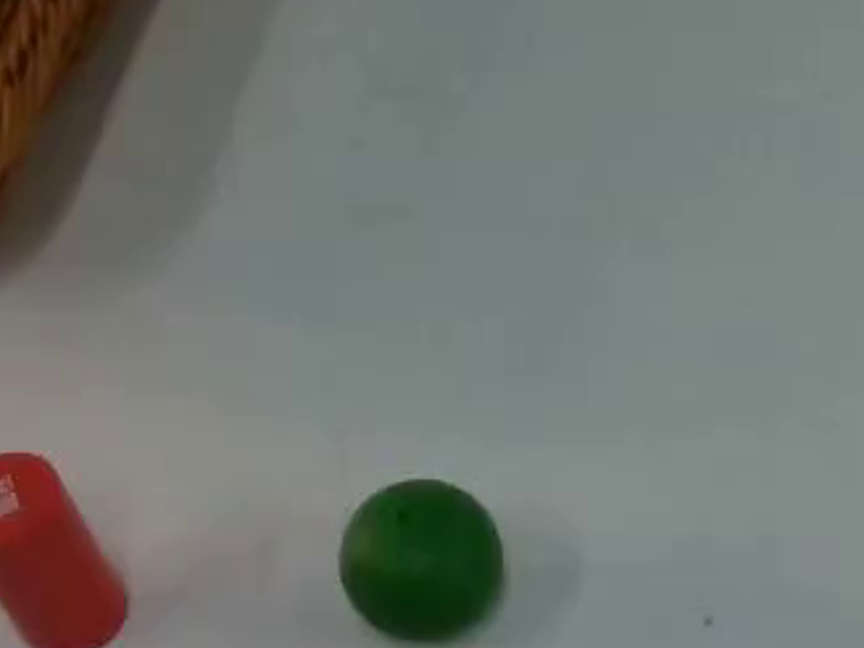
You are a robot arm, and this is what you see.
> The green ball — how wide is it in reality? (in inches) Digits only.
1.7
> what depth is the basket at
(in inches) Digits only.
20.8
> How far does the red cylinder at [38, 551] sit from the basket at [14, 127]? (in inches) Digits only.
7.2
